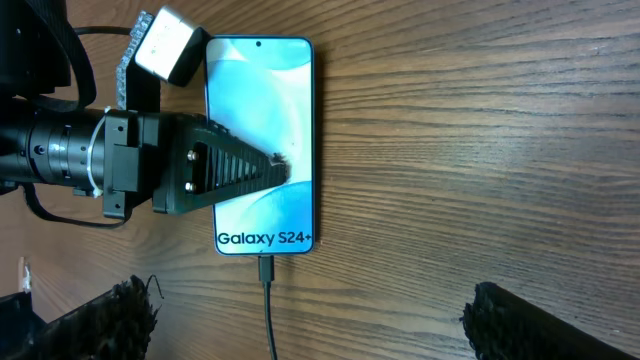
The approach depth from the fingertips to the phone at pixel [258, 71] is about 16.8 cm.
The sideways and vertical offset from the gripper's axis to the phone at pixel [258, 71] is 4.3 cm to the left and 4.5 cm up.
